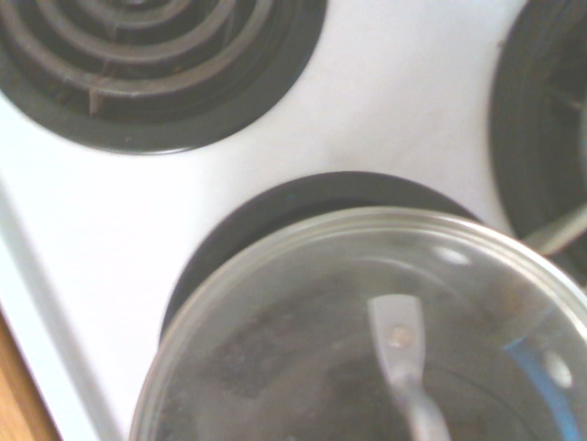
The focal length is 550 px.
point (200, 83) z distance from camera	0.27 m.
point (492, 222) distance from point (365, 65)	0.10 m.
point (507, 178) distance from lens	0.28 m.
